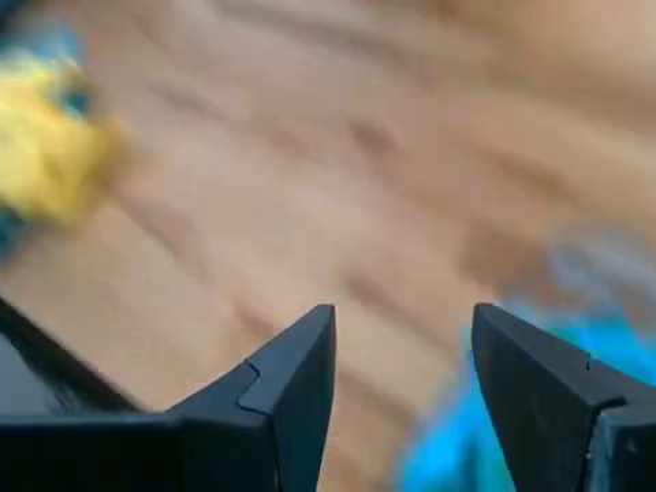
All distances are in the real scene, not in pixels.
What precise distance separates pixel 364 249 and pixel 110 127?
0.860 feet

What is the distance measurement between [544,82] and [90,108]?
38.6 centimetres

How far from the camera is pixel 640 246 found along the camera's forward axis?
0.250 m

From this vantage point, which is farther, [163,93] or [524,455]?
[163,93]

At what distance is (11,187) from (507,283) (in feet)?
1.237

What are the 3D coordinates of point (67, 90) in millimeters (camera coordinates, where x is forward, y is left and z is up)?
(428, 237, 142)

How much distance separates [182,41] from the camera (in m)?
0.412

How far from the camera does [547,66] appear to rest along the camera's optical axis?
300mm

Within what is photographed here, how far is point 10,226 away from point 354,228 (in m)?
0.298

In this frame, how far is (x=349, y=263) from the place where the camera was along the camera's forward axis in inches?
11.97

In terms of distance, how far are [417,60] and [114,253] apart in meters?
0.281

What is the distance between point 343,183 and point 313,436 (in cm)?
25.5

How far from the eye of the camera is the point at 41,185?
380mm

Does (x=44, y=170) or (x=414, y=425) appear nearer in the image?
(x=414, y=425)

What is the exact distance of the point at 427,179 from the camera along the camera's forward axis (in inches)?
11.96

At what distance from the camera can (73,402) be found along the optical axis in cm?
33.5

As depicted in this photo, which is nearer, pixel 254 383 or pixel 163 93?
pixel 254 383

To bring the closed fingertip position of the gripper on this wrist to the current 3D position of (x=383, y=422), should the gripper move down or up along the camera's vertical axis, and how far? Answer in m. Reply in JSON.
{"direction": "down", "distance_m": 0.089}

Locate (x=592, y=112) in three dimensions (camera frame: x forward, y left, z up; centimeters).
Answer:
(28.1, -17.7, 8.9)

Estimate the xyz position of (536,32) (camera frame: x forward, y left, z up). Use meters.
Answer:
(0.310, -0.152, 0.156)

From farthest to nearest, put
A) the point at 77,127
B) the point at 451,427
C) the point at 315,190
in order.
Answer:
the point at 77,127
the point at 315,190
the point at 451,427

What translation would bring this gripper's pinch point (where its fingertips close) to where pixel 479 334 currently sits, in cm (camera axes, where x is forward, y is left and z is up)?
(-0.8, -1.4, -0.1)

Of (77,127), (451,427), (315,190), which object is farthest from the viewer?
(77,127)

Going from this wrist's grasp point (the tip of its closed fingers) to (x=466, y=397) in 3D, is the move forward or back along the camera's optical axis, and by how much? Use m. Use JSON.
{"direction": "forward", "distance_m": 0.145}

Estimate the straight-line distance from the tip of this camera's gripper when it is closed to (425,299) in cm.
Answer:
17.9

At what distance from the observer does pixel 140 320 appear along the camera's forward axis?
1.122 feet

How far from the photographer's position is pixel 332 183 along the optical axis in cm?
32.5
